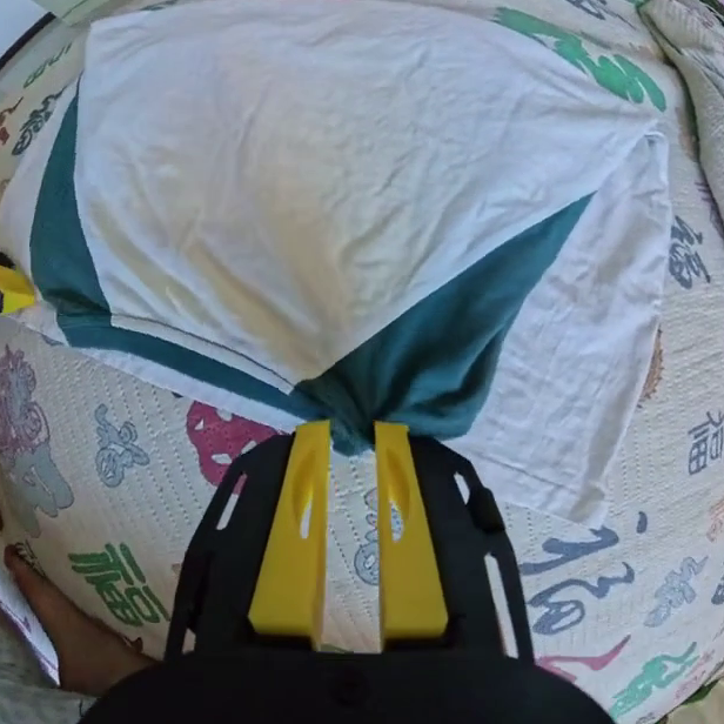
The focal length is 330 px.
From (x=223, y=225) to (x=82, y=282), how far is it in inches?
4.53

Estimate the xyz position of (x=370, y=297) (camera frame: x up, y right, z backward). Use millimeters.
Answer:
(37, 5, -192)

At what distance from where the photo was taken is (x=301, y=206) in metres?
0.195

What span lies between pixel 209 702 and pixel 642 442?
0.930ft

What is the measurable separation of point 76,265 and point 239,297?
0.139 meters

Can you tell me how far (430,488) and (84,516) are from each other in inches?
12.11

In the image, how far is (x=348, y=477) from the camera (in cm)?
19.4

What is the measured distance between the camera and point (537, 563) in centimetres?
18.8

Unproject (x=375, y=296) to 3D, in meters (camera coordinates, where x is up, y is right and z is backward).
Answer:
(0.038, 0.008, -0.192)

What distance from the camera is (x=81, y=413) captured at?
204 millimetres

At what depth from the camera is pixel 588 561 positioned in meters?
0.188

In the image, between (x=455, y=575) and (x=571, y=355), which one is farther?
(x=571, y=355)

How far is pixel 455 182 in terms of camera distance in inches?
7.55

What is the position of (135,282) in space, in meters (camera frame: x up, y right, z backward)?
(0.060, -0.150, -0.193)

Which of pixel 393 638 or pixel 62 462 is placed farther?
pixel 62 462

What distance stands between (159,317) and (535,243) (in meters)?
0.241

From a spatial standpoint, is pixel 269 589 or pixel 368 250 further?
pixel 368 250

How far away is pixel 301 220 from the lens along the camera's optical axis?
195 mm

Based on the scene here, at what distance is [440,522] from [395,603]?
25mm

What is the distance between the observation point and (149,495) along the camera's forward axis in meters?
0.201

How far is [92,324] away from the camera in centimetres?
18.7
